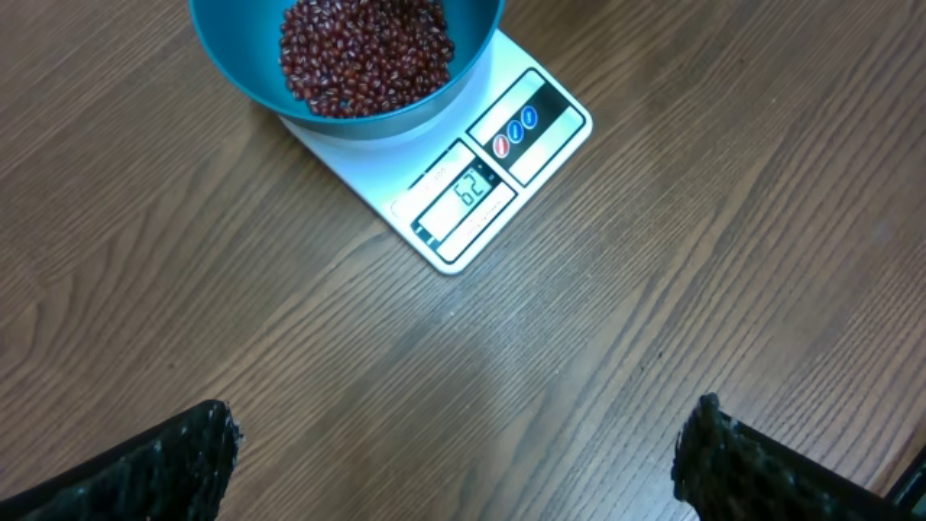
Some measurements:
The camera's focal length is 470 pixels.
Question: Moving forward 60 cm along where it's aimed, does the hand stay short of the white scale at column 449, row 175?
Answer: No

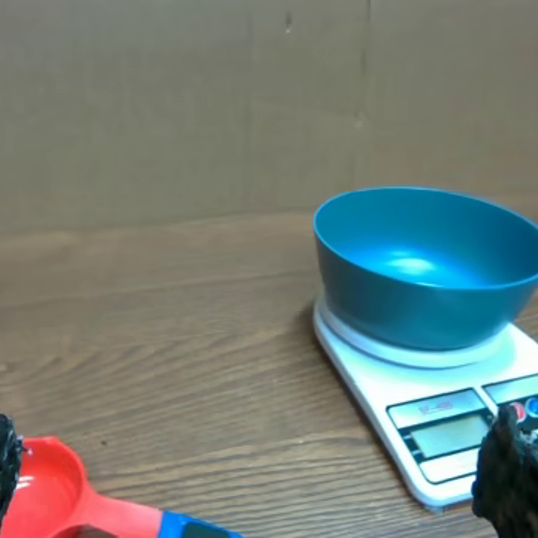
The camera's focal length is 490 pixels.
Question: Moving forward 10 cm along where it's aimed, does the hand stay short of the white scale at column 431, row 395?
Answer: Yes

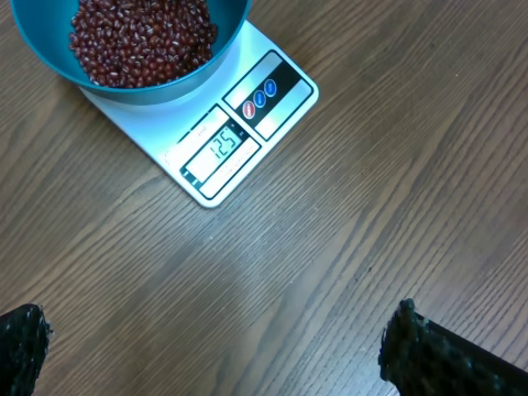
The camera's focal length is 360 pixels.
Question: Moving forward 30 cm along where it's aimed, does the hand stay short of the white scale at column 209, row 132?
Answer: No

